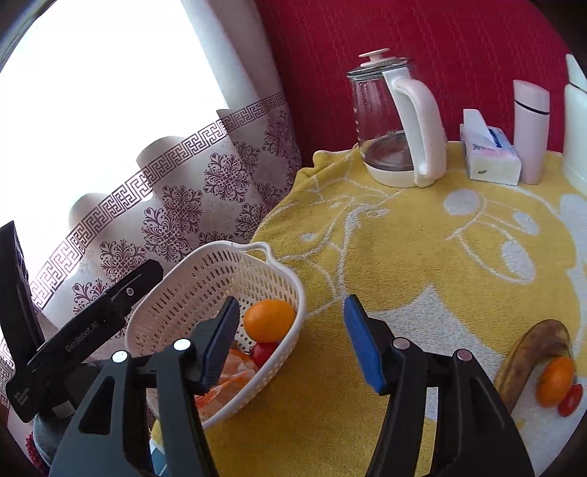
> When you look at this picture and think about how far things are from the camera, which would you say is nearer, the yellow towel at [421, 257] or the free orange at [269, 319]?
The free orange.
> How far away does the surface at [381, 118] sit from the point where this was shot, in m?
0.270 m.
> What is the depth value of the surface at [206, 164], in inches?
20.1 in.
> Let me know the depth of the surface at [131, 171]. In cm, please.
32.5 cm.
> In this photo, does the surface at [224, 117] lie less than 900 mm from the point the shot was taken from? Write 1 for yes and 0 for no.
1
